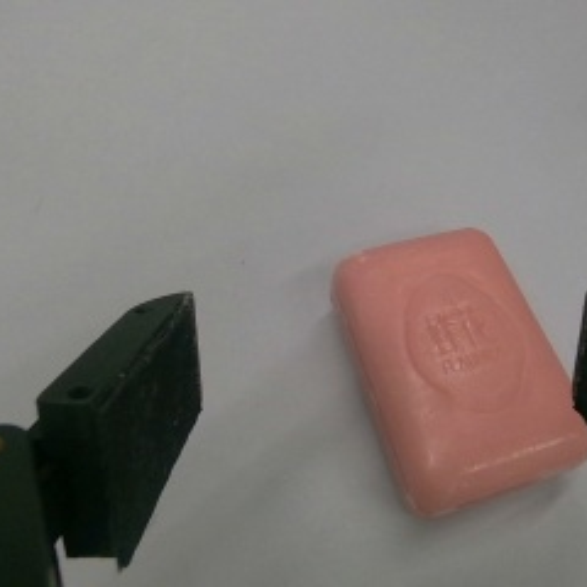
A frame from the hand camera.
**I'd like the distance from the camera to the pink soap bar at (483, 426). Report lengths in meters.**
Roughly 0.132 meters.

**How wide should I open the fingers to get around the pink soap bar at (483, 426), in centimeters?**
Close to 5.0 centimeters.

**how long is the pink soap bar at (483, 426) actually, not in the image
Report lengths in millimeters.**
My estimate is 73 millimeters.

